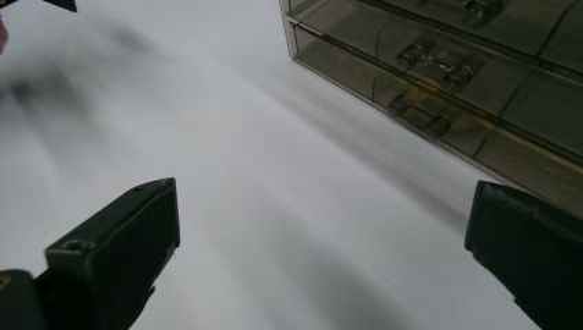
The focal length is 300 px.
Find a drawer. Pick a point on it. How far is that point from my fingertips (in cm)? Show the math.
Where the fingertips would meet: at (314, 182), depth ≈ 11.2 cm
Drawer: at (475, 73), depth ≈ 13.4 cm
Ahead = object depth − fingertip depth = 13.4 − 11.2 = 2.2 cm
Right of the fingertips ≈ 7.4 cm
Down from the fingertips ≈ -4.8 cm
Total distance = √(ahead² + right² + down²) = √(2.2² + 7.4² + (-4.8)²) = 9.1 cm
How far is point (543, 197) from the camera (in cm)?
15.1
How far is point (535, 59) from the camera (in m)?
0.113
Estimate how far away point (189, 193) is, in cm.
19.4
